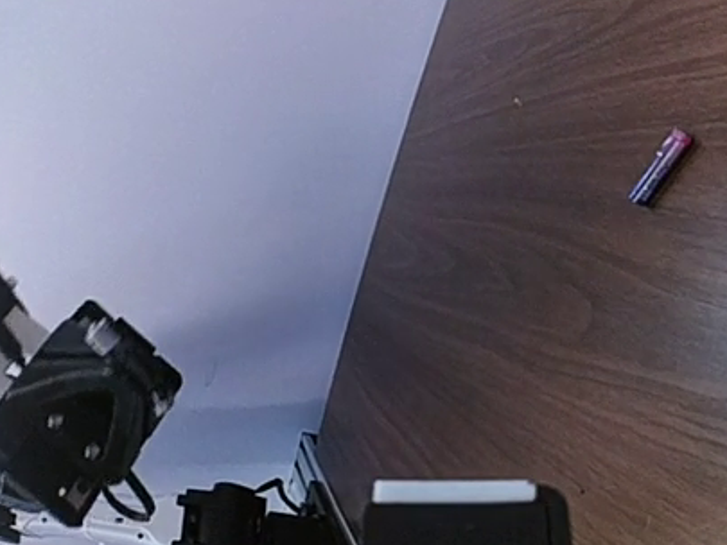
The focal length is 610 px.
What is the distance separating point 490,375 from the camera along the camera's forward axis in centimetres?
38.1

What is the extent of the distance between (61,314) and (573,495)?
25.09 inches

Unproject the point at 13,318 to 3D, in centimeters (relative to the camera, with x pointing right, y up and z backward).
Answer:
(-17.2, -2.1, -26.5)

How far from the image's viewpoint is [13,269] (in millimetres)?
671

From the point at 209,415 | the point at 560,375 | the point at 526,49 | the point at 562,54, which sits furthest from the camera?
the point at 209,415

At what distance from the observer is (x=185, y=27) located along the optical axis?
0.688 metres

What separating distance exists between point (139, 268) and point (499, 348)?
49.2cm

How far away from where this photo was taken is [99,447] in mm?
250

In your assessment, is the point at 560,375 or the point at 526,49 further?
the point at 526,49

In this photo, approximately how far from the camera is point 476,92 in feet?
1.741

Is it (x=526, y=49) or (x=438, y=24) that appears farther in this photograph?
(x=438, y=24)

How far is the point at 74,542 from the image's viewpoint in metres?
0.724

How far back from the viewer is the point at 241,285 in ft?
2.436

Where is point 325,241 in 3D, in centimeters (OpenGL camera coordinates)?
(-4.7, 3.9, -75.9)

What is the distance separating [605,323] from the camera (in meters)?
0.286

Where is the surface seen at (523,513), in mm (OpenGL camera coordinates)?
(17, -27, -63)

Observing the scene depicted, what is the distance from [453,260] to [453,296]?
3.3 cm

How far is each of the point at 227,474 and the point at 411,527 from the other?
766 millimetres

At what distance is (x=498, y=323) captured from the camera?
38.9cm

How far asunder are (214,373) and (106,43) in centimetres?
43.0

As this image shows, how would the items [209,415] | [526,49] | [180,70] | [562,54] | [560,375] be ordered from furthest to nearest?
[209,415]
[180,70]
[526,49]
[562,54]
[560,375]

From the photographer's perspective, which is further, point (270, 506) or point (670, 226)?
point (270, 506)

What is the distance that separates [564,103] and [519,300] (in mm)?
136
